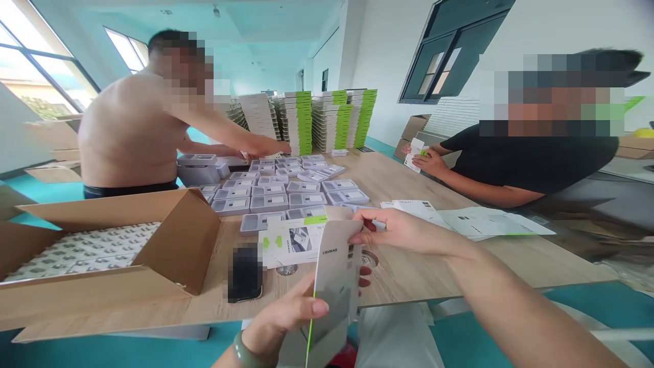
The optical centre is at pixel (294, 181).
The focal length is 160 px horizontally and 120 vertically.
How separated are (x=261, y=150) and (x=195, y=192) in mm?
298

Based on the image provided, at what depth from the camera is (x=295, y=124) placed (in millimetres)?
951

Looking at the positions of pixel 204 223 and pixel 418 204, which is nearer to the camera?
pixel 204 223

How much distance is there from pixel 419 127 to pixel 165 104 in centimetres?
267.4

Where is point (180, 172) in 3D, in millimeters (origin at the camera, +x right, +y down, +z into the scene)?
(-493, -50, 687)

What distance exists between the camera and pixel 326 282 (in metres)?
0.199

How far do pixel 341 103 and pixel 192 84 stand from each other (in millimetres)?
775

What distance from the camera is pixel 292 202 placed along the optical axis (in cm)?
58.9

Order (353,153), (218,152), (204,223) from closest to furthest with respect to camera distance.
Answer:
(204,223) → (218,152) → (353,153)

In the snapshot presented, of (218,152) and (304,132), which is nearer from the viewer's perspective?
(218,152)

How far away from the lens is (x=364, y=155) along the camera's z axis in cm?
106.4

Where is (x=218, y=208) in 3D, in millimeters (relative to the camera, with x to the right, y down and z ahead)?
(-282, 134, 585)

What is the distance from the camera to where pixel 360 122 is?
1085 millimetres

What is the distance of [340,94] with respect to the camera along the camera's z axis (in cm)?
96.8

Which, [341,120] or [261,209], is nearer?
[261,209]

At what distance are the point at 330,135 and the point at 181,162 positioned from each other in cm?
86.4

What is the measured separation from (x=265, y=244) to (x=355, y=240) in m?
0.252

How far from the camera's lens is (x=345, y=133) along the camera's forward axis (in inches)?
40.86

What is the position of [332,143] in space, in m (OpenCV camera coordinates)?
(0.261, -0.341, 1.083)

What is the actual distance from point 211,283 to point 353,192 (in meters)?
0.561

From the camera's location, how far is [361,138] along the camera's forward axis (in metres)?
1.141

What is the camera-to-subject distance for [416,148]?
0.723 meters

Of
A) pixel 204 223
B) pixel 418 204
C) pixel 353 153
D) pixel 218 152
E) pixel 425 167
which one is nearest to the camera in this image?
pixel 204 223
